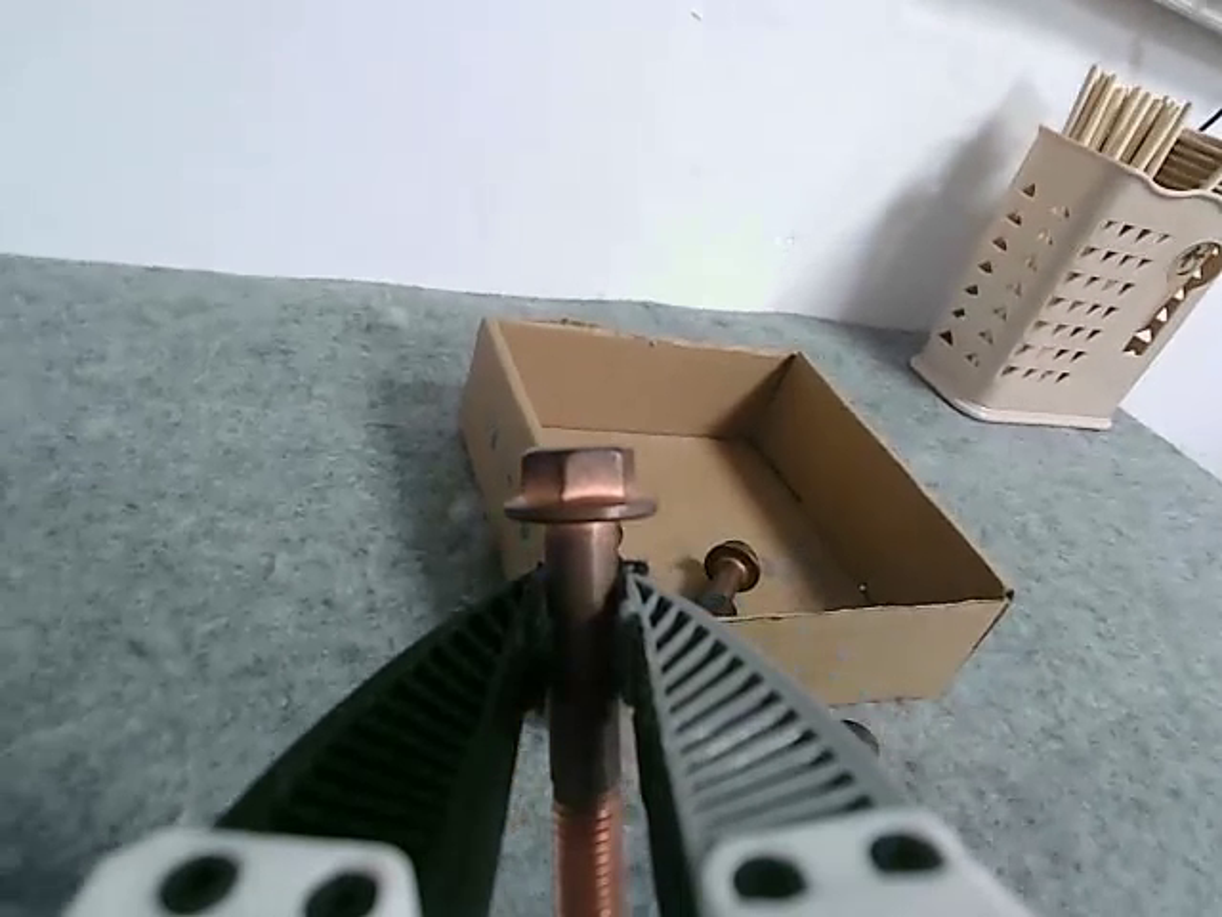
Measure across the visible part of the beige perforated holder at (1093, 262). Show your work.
True size ≈ 15.2 cm
Edges: (1007, 420), (1143, 177)
Size in the image = sqrt((1143 - 1007)^2 + (420 - 177)^2) = 278 px
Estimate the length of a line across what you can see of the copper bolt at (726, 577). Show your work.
True size ≈ 1.9 cm
Edges: (708, 574), (756, 583)
Size in the image = sqrt((756 - 708)^2 + (583 - 574)^2) = 49 px
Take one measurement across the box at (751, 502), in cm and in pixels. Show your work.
True size ≈ 21.1 cm
Edges: (464, 389), (1007, 604)
Size in the image = sqrt((1007 - 464)^2 + (604 - 389)^2) = 584 px
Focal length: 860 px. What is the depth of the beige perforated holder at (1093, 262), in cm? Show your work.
Distance from the camera = focal length * true size / size in the image = 860 * 15.2 / 278 = 47.0 cm
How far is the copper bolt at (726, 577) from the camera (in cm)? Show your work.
Distance from the camera = focal length * true size / size in the image = 860 * 1.9 / 49 = 33.3 cm
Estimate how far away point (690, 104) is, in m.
0.45
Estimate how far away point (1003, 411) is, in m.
0.53
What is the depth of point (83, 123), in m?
0.35
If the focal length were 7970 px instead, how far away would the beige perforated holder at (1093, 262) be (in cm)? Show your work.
Distance from the camera = focal length * true size / size in the image = 7970 * 15.2 / 278 = 435.8 cm
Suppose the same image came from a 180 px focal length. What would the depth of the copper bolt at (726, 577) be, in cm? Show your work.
Distance from the camera = focal length * true size / size in the image = 180 * 1.9 / 49 = 7.0 cm
